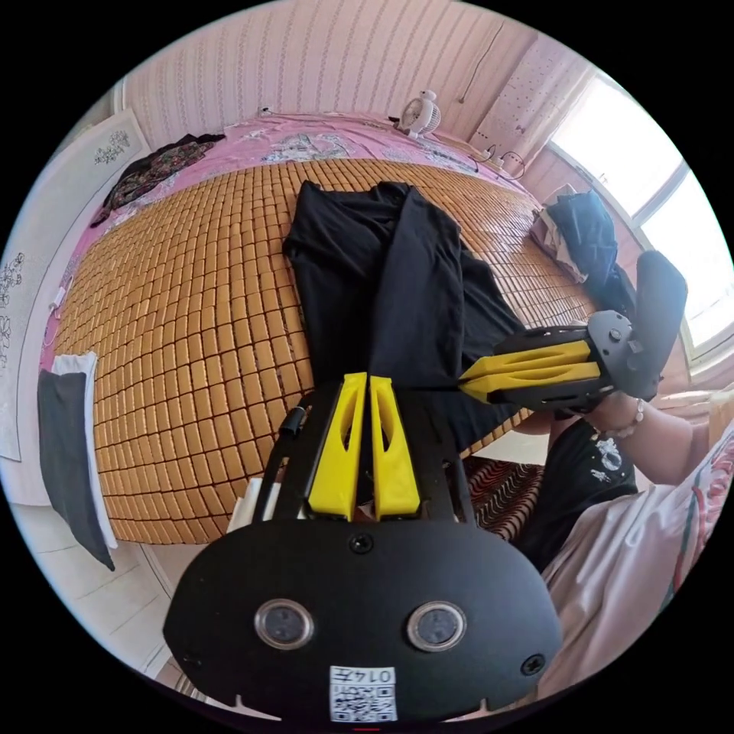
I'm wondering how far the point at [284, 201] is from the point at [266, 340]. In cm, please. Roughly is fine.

Approximately 34 centimeters.

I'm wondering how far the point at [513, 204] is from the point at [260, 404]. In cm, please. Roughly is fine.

Approximately 111 centimeters.

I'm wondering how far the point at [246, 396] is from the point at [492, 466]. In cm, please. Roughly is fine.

Approximately 53 centimeters.

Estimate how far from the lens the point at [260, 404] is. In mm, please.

About 240 millimeters from the camera.

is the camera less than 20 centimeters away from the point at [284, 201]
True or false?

false

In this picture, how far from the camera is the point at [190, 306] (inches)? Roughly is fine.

10 inches.

